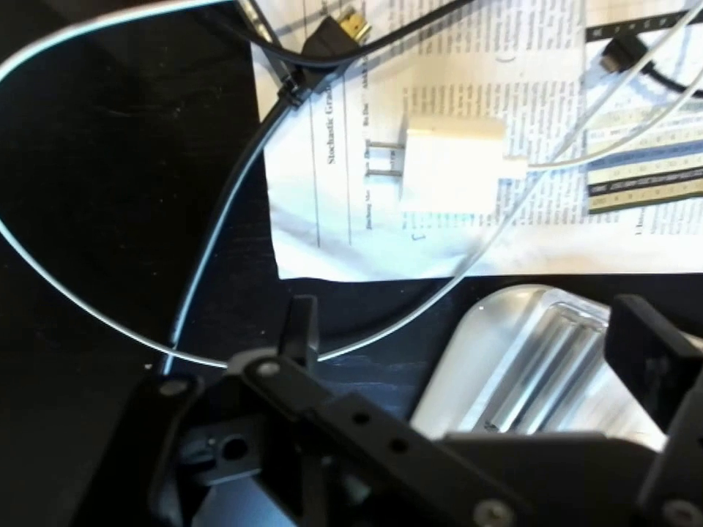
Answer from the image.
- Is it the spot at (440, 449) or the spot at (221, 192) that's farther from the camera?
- The spot at (221, 192) is farther.
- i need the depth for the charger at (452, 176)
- The charger at (452, 176) sits about 262 millimetres away.
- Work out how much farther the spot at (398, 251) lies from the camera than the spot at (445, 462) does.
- About 206 millimetres further away.
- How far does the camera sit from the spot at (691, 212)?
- Somewhere near 272 millimetres.
